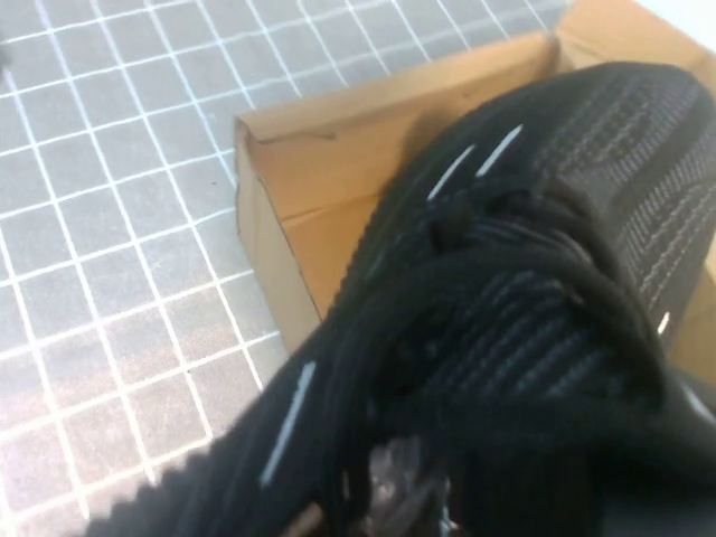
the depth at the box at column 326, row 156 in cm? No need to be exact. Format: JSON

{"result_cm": 41}

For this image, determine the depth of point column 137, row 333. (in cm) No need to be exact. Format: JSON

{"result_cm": 43}

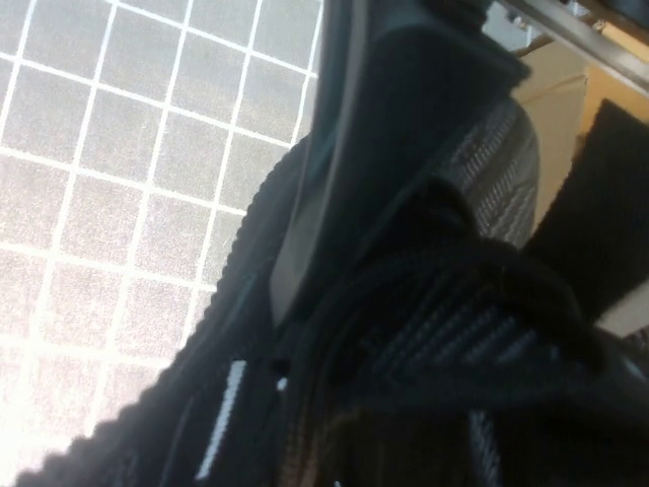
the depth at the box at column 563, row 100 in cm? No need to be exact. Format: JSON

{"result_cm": 31}

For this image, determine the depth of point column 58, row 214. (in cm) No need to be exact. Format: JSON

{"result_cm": 33}

